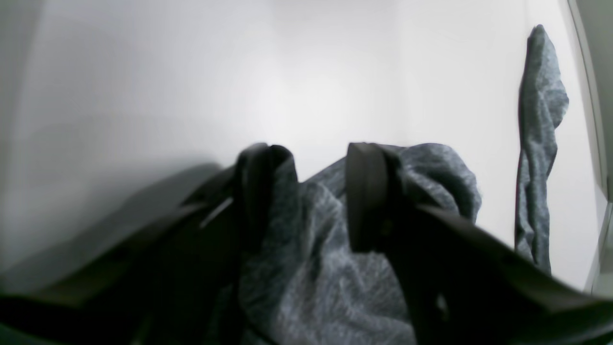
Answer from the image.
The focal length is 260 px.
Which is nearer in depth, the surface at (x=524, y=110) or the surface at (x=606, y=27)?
Comparing how far the surface at (x=524, y=110) and the surface at (x=606, y=27) are from the camera, the nearer is the surface at (x=524, y=110).
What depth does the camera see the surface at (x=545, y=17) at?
The surface at (x=545, y=17) appears at a camera distance of 35.8 cm.
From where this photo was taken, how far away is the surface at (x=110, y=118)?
By my estimate, the surface at (x=110, y=118) is 10.3 cm from the camera.
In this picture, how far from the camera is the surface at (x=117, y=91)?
Along the camera's viewing axis, the surface at (x=117, y=91) is 10.4 cm out.
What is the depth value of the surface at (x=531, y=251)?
Relative to the camera, the surface at (x=531, y=251) sits at a depth of 32.6 cm.
